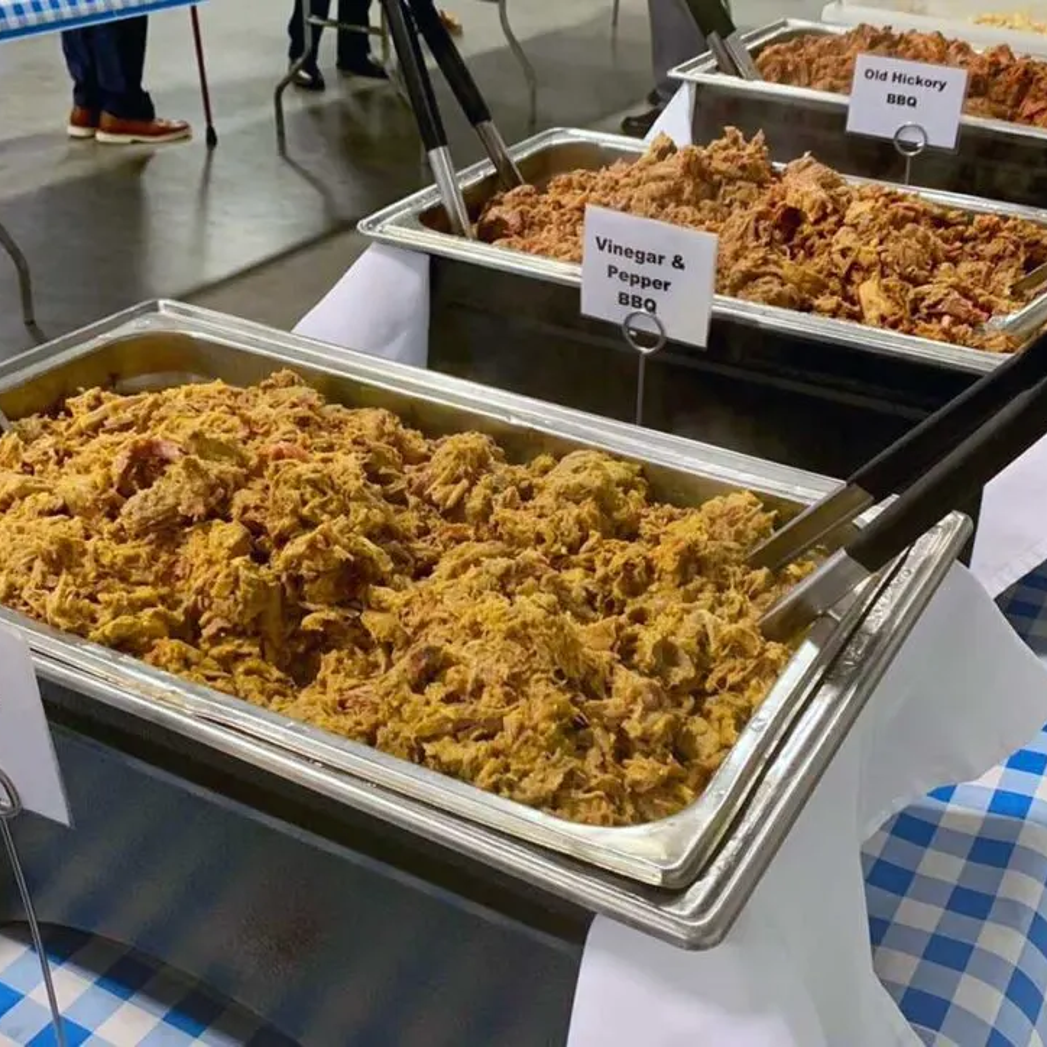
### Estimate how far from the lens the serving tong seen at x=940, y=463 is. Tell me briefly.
Roughly 0.903 m from the viewpoint.

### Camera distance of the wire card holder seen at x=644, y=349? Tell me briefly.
1.297 m.

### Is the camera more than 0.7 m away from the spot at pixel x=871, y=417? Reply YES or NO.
YES.

